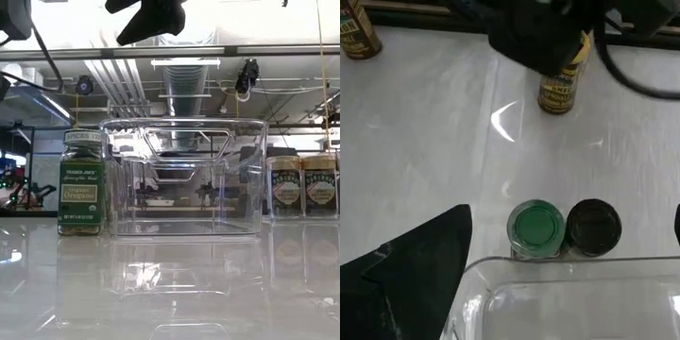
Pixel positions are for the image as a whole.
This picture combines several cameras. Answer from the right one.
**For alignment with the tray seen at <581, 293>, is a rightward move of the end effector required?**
Yep

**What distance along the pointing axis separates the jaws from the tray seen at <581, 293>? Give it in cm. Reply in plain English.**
The forward distance from the fingertips along the approach axis to the tray seen at <581, 293> is 15.8 centimeters.

